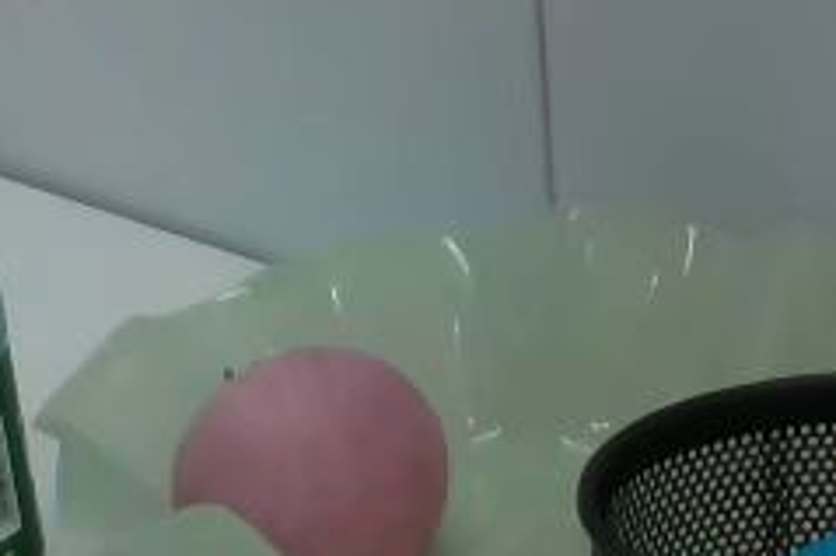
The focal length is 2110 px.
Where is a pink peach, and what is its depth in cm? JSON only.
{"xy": [309, 466], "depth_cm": 48.9}
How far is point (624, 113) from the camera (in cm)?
59.0
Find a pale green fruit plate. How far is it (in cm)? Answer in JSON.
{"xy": [498, 473], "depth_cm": 56.6}
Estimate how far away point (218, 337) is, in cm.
57.2
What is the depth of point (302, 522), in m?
0.489
